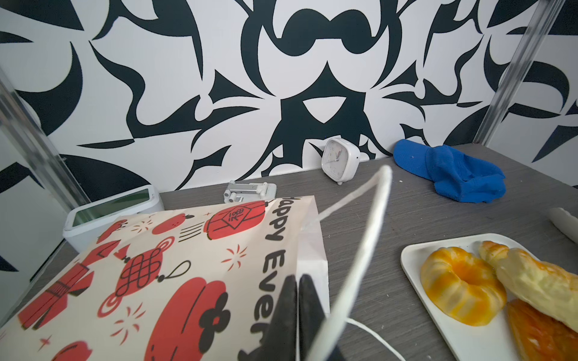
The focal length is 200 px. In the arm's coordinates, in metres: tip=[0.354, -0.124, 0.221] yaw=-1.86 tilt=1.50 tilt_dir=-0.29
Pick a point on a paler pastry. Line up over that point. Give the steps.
Paler pastry: at (462, 286)
Spot straight below the gripper: below the picture
Gap right in the picture ≈ 0.210 m
Gap up in the picture ≈ 0.093 m
Picture right, in the arm's axes = (cos(yaw), sin(yaw)) = (cos(-1.86), sin(-1.86)) = (-0.285, -0.958)
Picture up, in the arm's axes = (-sin(yaw), cos(yaw)) = (0.958, -0.285)
Move = gap right × picture right + gap up × picture up = 0.210 × (-0.285, -0.958) + 0.093 × (0.958, -0.285) = (0.029, -0.228) m
Target = tip + move = (0.354, -0.124) + (0.029, -0.228) = (0.383, -0.352) m
Distance to move = √(0.029² + (-0.228)²) = 0.230 m
Lined up before moving (within 0.02 m)? 0.230 ≥ 0.02, so no
